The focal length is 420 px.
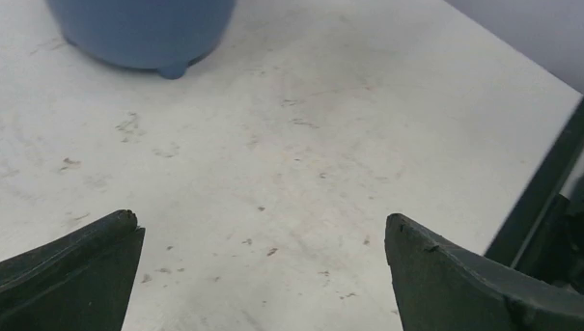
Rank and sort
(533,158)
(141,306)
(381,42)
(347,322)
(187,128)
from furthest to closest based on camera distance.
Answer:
(381,42) → (533,158) → (187,128) → (347,322) → (141,306)

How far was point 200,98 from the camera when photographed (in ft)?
1.507

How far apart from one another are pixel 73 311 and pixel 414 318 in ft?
0.296

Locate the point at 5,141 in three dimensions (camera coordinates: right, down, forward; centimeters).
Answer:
(-27.1, -2.3, 38.1)

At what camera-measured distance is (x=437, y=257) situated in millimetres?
102

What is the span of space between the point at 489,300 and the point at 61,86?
460 mm

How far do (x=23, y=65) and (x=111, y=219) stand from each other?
15.73 inches

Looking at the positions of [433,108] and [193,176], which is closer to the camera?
[193,176]

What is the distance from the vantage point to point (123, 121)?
1.387 feet

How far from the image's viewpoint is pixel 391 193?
45.2 centimetres

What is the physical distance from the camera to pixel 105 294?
0.116 metres

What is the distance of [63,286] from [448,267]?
8.8cm

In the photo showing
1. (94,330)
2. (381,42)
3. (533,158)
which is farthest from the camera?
(381,42)

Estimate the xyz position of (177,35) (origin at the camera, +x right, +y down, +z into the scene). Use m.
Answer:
(-0.112, -0.126, 0.401)

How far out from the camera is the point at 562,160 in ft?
1.765

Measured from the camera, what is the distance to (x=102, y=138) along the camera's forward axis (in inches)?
16.01

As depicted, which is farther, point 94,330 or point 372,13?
point 372,13

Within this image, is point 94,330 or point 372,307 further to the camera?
point 372,307

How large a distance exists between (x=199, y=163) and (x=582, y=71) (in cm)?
60.4

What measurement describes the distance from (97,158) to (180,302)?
0.162 m

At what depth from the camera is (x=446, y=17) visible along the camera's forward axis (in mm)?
647

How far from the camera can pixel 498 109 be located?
562 mm

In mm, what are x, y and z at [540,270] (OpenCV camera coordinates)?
(254, 108, 433)
